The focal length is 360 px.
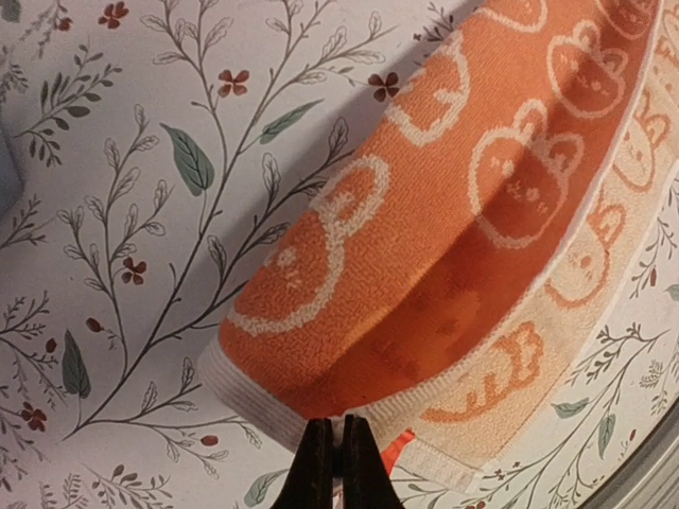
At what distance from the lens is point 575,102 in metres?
0.131

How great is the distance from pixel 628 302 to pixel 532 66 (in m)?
0.135

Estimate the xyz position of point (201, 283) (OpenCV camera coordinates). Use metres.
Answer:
(-0.053, 0.013, 0.135)

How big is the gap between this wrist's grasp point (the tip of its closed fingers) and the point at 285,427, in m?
0.026

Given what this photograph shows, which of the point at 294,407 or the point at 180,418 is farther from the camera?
the point at 180,418

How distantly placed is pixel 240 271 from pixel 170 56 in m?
0.098

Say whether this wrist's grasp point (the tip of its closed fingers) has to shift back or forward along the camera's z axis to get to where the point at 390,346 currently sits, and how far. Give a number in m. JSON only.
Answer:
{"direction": "forward", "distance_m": 0.030}

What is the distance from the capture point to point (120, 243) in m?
0.131

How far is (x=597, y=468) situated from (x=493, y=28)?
0.251 meters

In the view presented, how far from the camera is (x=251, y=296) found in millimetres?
113

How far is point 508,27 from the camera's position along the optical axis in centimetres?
12.0

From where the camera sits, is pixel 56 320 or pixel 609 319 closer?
pixel 56 320

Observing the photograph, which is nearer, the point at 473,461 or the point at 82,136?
the point at 82,136

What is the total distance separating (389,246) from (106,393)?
0.140 m

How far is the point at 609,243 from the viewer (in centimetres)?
14.8

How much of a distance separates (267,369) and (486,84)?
0.132 m

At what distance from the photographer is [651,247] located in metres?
0.153

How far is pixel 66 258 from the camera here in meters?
0.129

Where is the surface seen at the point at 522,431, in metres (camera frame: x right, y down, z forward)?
(0.093, 0.091, 0.149)

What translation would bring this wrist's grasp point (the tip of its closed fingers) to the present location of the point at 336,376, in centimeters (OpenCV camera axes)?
(0.0, -0.8, 2.5)

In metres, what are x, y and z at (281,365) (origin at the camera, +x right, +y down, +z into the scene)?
(-0.018, 0.038, 0.114)

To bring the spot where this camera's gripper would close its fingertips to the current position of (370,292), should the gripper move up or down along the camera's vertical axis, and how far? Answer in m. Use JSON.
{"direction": "up", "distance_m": 0.037}

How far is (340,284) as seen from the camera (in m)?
0.117

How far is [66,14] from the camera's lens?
0.123 m

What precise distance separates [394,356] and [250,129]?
0.101m
